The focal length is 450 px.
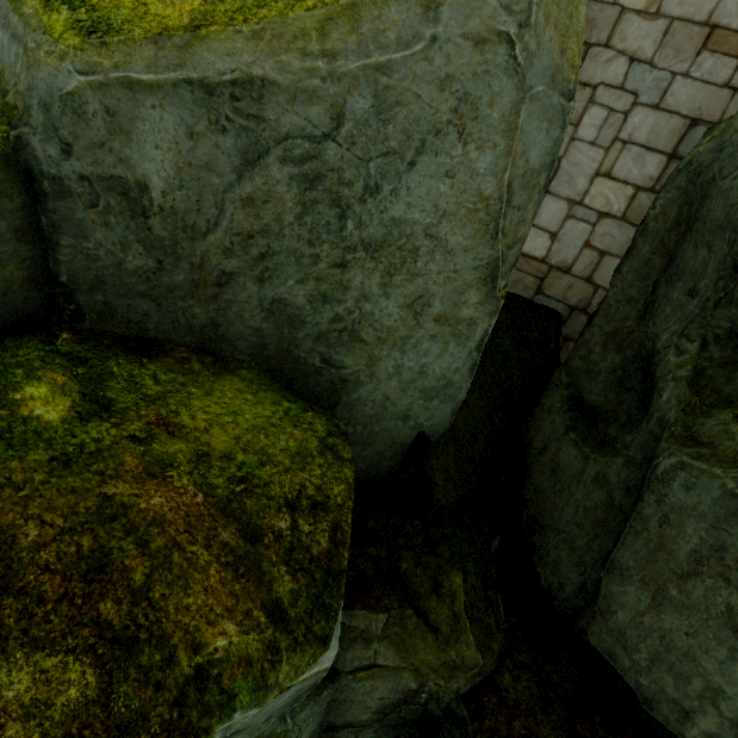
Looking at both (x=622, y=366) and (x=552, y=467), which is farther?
(x=552, y=467)

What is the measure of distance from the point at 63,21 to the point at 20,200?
88cm

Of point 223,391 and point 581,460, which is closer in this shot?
point 223,391

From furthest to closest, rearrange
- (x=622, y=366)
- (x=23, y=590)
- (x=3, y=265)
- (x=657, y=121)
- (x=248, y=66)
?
(x=657, y=121) > (x=622, y=366) > (x=3, y=265) > (x=248, y=66) > (x=23, y=590)

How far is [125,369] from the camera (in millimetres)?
2441

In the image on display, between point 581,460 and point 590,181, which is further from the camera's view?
point 590,181

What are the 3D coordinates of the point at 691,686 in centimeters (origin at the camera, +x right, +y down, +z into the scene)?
(178, 176, 256)

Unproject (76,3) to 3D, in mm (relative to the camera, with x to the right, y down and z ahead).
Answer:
(-1450, -1813, 2151)

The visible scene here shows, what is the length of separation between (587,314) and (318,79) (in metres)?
4.30

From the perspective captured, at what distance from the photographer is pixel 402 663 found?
10.6 ft

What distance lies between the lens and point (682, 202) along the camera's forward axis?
334 cm

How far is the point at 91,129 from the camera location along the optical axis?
2118 millimetres

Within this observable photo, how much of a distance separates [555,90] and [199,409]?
8.63 ft

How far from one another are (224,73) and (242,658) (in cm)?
254

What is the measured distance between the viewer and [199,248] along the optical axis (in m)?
2.46

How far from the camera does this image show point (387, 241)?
2.58 m

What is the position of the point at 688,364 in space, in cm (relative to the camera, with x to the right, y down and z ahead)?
(216, -3, 306)

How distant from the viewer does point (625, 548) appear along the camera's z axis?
3.01 metres

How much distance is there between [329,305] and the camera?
271 centimetres

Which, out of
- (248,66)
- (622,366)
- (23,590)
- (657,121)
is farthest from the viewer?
(657,121)

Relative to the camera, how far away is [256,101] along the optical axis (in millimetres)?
2147

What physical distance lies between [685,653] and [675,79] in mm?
4938

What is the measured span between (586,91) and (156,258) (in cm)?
472
